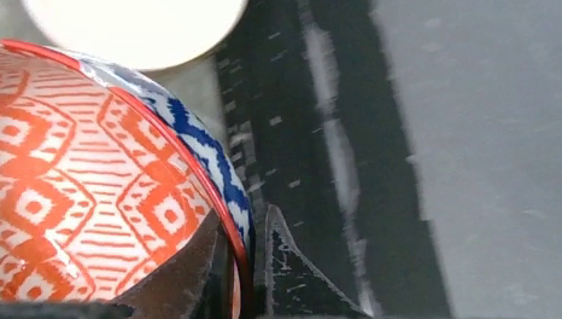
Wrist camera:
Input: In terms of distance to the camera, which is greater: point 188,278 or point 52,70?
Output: point 52,70
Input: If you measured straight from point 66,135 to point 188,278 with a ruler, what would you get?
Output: approximately 83 mm
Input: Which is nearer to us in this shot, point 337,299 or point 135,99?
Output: point 337,299
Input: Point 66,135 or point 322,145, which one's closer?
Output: point 66,135
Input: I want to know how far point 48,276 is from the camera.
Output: approximately 163 mm
